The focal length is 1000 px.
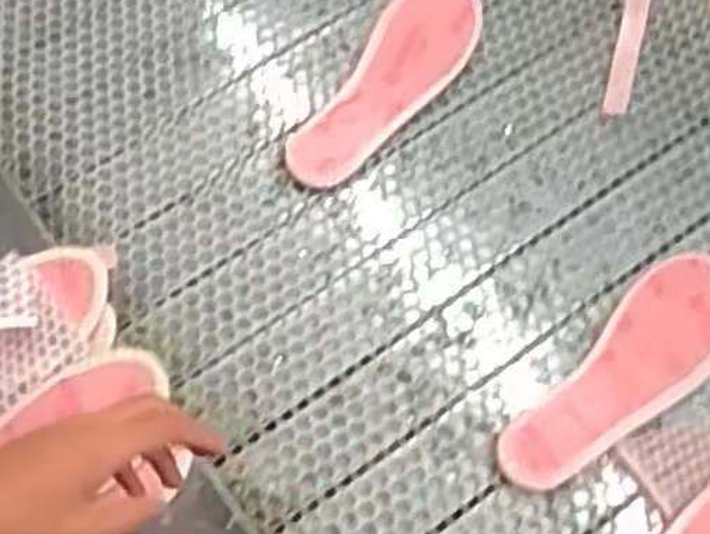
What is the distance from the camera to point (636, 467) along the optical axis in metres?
0.718

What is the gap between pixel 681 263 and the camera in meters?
0.769

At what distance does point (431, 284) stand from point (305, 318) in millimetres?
103

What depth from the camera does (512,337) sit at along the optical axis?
2.495 feet

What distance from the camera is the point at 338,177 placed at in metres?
0.810

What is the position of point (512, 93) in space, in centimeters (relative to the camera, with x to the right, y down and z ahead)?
(13.2, -14.4, 84.9)

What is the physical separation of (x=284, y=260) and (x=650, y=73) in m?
0.346

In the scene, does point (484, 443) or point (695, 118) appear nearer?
point (484, 443)

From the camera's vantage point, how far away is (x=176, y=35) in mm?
863

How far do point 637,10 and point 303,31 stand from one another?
28.5 cm

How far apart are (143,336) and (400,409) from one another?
7.84 inches

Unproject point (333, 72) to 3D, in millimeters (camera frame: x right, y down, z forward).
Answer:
(-19, -164, 857)

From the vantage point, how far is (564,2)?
2.894ft

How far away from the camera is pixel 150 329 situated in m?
0.747

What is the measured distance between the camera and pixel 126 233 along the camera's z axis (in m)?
0.782

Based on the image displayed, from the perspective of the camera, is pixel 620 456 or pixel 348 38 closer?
pixel 620 456

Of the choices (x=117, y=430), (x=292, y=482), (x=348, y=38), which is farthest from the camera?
(x=348, y=38)

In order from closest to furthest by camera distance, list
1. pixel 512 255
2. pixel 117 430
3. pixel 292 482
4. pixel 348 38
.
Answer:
pixel 117 430 < pixel 292 482 < pixel 512 255 < pixel 348 38

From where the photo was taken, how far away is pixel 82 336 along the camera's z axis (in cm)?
70.8

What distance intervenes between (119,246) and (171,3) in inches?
9.32

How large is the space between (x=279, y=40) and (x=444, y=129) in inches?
6.55

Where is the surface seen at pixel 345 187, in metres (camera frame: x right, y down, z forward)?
(-0.008, -0.063, 0.807)

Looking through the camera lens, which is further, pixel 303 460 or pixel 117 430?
pixel 303 460
